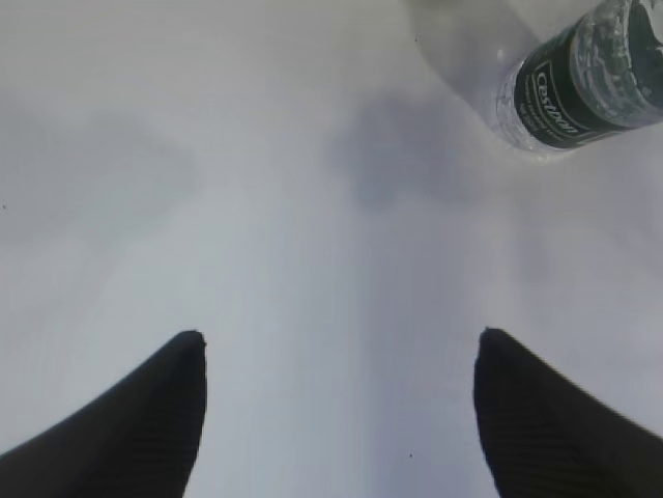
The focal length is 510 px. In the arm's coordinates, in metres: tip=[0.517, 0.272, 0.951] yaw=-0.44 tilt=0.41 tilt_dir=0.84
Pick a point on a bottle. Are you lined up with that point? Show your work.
Bottle: at (587, 87)
Where the gripper would land: (300, 296)
Gap right in the image ≈ 0.115 m
Gap up in the image ≈ 0.095 m
Image right, in the arm's axes = (cos(yaw), sin(yaw)) = (cos(-0.44), sin(-0.44)) = (0.905, -0.426)
Image up, in the arm's axes = (-sin(yaw), cos(yaw)) = (0.426, 0.905)
Move = gap right × image right + gap up × image up = 0.115 × (0.905, -0.426) + 0.095 × (0.426, 0.905) = (0.145, 0.037) m
Target = tip + move = (0.517, 0.272) + (0.145, 0.037) = (0.662, 0.309) m
Length of the move = √(0.145² + 0.037²) = 0.150 m
Lined up (within 0.02 m)? 0.150 ≥ 0.02, so no
